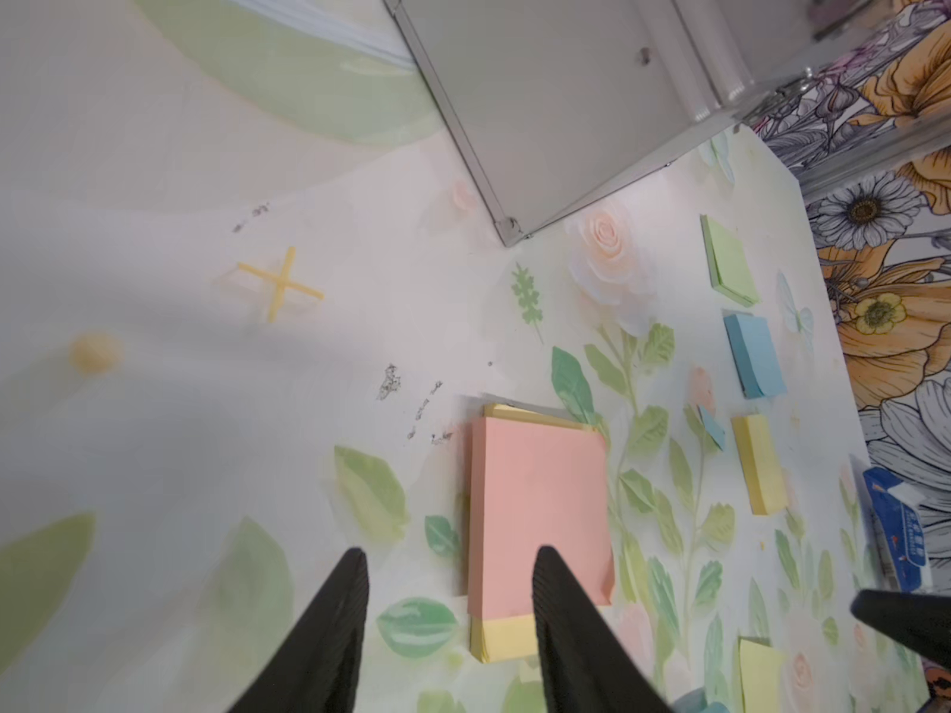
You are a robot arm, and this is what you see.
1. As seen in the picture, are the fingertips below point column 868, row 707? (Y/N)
N.
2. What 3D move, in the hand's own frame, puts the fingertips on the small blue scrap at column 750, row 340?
Right: 29.1 cm, down: 8.6 cm, forward: 29.0 cm.
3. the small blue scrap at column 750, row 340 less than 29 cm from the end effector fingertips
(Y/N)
N.
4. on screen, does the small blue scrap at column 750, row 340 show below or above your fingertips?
Above.
